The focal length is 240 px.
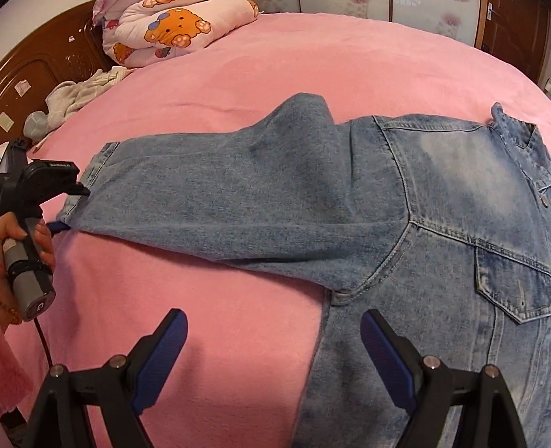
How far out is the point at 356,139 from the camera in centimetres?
23.5

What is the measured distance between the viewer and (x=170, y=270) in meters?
0.18

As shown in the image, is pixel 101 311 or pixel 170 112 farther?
pixel 170 112

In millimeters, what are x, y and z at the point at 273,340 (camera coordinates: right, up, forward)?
(-1, -76, 146)

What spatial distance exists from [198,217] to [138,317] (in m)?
0.10

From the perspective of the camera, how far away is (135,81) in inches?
22.23

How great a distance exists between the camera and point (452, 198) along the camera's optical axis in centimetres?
17.9

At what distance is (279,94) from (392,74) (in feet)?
0.77

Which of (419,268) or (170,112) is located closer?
(419,268)

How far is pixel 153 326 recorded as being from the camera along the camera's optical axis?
0.520 ft

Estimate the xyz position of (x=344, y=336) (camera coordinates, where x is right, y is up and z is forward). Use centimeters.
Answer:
(4.5, -7.2, 13.9)

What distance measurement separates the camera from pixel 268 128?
246 mm

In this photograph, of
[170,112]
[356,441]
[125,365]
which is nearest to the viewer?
[125,365]

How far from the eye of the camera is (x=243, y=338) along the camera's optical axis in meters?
0.15

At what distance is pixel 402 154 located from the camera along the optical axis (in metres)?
0.22

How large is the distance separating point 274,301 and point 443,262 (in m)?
0.13

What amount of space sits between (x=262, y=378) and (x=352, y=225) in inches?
4.92
